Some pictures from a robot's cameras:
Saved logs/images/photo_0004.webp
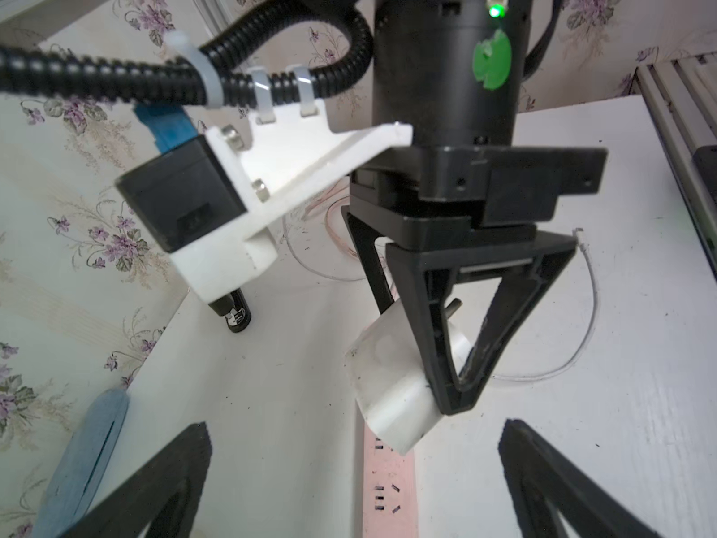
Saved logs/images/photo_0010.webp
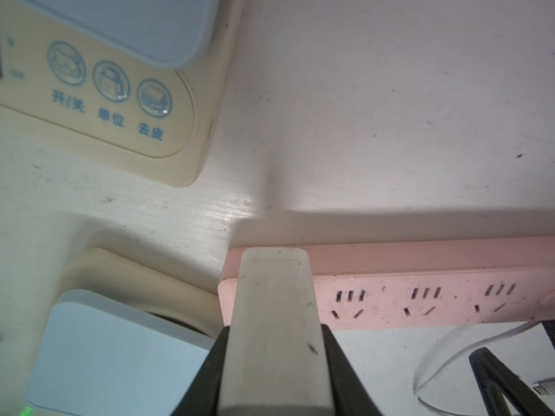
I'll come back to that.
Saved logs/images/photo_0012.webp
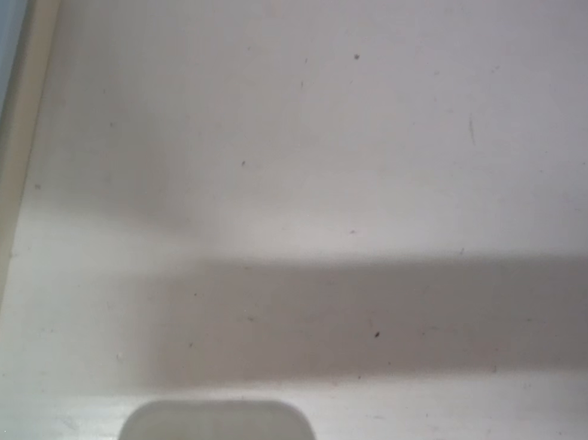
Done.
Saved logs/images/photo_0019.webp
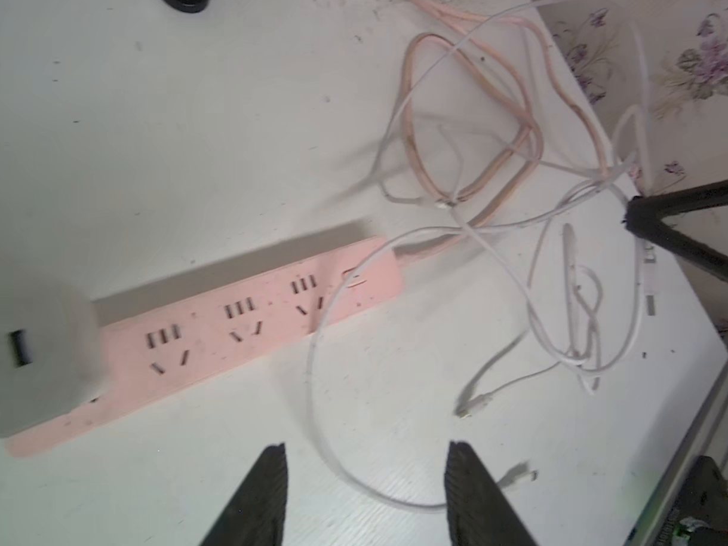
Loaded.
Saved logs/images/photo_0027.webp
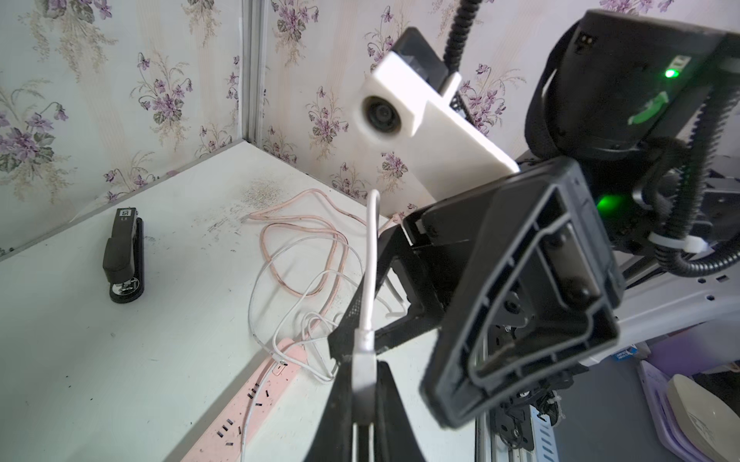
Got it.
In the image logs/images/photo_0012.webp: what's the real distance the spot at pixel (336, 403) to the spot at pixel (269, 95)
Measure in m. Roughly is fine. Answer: Around 0.13 metres, point to point.
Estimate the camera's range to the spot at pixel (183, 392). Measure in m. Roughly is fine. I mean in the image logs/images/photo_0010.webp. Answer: Somewhere near 0.16 metres.
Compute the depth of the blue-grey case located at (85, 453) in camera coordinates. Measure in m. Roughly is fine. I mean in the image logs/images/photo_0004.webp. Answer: Looks like 0.38 metres.
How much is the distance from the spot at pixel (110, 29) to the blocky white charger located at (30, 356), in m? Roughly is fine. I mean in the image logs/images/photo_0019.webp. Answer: About 0.23 metres apart.
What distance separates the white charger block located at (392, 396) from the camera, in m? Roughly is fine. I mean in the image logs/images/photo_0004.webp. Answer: Depth: 0.14 metres.
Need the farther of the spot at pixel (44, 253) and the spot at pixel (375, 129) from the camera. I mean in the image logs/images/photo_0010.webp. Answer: My answer is the spot at pixel (44, 253).
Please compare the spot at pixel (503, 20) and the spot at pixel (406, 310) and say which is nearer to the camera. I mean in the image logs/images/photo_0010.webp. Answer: the spot at pixel (503, 20)
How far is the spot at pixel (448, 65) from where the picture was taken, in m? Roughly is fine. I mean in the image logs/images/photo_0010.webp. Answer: 0.10 metres, roughly.
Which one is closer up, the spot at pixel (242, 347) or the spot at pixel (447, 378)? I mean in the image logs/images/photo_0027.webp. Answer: Looks like the spot at pixel (447, 378).
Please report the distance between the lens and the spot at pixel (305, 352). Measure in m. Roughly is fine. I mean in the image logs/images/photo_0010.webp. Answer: 0.07 metres or so.
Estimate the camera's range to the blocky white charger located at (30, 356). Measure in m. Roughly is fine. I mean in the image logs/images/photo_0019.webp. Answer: The camera is 0.15 metres from the blocky white charger located at (30, 356).
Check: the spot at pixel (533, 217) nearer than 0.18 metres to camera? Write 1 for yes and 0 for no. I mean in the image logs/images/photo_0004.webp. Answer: 1
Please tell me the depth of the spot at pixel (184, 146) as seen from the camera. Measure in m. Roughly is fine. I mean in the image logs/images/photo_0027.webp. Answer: That's 0.59 metres.
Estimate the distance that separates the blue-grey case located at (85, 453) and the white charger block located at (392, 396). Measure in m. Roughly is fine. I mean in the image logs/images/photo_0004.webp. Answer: 0.46 metres or so.
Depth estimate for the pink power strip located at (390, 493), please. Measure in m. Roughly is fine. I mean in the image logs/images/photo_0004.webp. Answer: 0.26 metres, roughly.
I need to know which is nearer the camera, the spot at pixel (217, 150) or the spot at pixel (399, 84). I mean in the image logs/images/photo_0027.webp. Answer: Going with the spot at pixel (399, 84).
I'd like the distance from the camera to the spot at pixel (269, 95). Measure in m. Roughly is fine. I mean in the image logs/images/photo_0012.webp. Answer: Looks like 0.16 metres.
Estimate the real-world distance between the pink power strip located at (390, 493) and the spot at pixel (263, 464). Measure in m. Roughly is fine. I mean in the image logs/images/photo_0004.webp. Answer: About 0.15 metres, straight-line.
